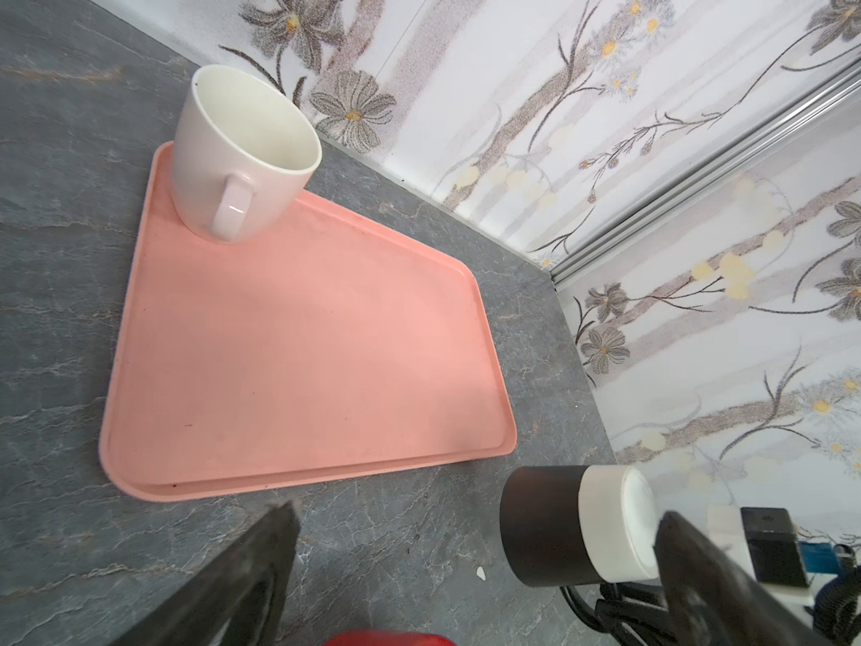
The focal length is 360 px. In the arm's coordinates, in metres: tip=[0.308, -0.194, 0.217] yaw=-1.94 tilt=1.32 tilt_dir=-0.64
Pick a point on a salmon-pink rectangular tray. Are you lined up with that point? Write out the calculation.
Salmon-pink rectangular tray: at (307, 362)
Going straight down, the gripper lands at: (199, 608)
Gap right in the image ≈ 0.008 m
Gap up in the image ≈ 0.156 m
Image right, in the arm's axes = (cos(yaw), sin(yaw)) = (cos(-1.94), sin(-1.94)) = (-0.361, -0.933)
Image up, in the arm's axes = (-sin(yaw), cos(yaw)) = (0.933, -0.361)
Move = gap right × image right + gap up × image up = 0.008 × (-0.361, -0.933) + 0.156 × (0.933, -0.361) = (0.143, -0.064) m
Goal = tip + move = (0.308, -0.194) + (0.143, -0.064) = (0.451, -0.258) m
Distance to move = √(0.143² + (-0.064)²) = 0.157 m
Lined up (within 0.02 m)? 0.157 ≥ 0.02, so no
